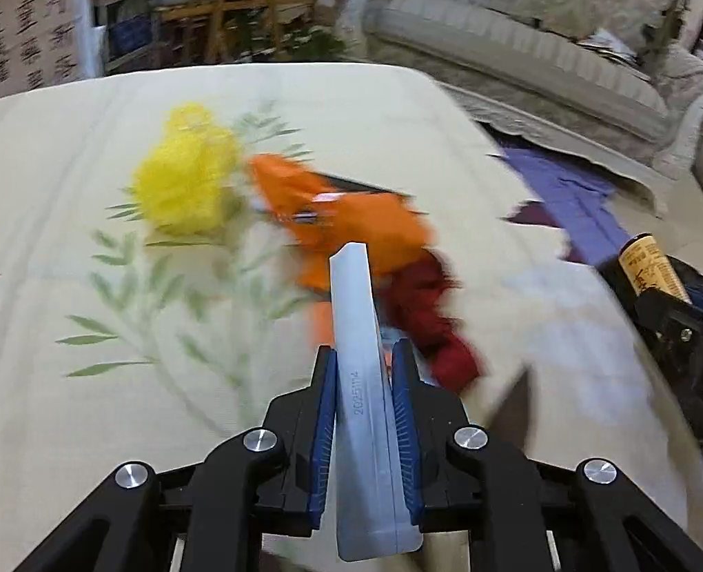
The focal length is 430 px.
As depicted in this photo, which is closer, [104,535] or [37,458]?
[104,535]

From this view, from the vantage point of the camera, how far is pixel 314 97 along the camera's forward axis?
0.34 m

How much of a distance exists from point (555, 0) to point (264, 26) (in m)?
1.42

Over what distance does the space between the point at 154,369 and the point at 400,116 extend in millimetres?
275

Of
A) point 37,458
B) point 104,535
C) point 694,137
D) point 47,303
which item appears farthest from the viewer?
point 694,137

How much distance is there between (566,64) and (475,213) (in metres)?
1.47

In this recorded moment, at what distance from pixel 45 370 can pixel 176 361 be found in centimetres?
6.5

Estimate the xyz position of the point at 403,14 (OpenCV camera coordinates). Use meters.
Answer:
(0.197, -1.042, 1.384)

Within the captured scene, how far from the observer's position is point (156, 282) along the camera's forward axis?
19.1 cm

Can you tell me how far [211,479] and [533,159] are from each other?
173.2 cm

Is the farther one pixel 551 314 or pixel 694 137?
pixel 694 137

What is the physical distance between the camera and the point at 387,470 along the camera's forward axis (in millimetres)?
105

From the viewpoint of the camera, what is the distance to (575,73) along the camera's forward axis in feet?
4.16

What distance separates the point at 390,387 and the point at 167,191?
141mm

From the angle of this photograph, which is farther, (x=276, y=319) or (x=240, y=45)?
(x=240, y=45)

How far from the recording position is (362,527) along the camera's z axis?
0.10m

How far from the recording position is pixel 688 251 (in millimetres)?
1365

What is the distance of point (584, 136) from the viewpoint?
1.42m

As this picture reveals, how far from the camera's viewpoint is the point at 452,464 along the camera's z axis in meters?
0.07

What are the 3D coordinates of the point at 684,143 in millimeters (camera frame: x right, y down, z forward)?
(1339, -545, 1232)

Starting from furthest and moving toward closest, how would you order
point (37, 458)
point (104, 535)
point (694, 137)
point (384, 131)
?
1. point (694, 137)
2. point (384, 131)
3. point (37, 458)
4. point (104, 535)

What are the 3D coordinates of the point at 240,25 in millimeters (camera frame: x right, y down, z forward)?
(-397, -895, 1234)

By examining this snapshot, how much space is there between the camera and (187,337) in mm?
175
